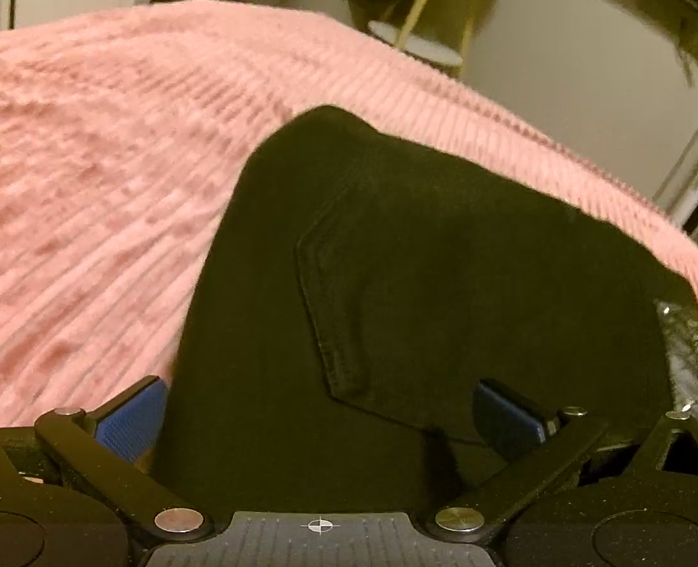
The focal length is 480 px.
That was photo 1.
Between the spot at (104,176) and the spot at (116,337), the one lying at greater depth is the spot at (104,176).
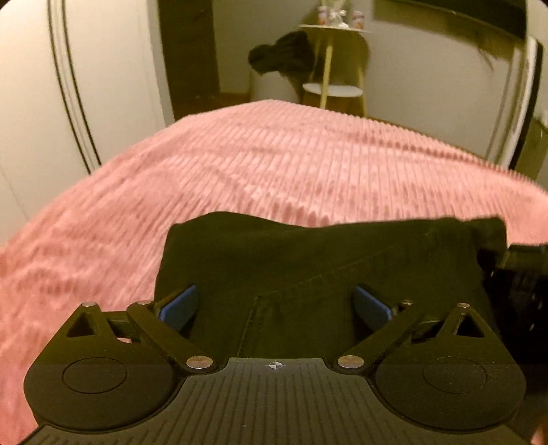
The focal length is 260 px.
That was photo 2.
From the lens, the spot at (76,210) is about two hundred seventy-four millimetres away.
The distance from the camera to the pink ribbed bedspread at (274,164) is three hundred seventeen millimetres.
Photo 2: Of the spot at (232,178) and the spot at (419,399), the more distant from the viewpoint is the spot at (232,178).
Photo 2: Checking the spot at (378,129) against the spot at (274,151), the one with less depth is the spot at (274,151).
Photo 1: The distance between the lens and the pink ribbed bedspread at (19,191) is two hundred thirteen millimetres.
